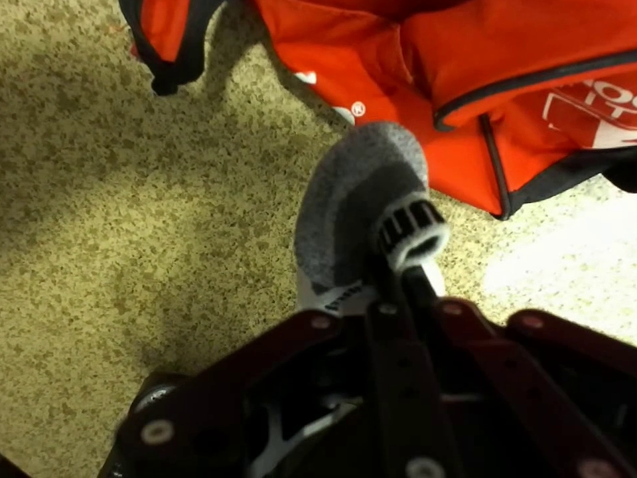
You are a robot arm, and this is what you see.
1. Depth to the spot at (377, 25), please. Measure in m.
About 0.254 m
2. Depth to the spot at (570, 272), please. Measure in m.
About 0.409 m
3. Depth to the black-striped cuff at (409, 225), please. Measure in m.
About 0.147 m
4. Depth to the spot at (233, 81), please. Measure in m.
About 0.353 m
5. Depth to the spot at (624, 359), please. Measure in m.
About 0.107 m
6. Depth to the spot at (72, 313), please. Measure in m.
About 0.435 m
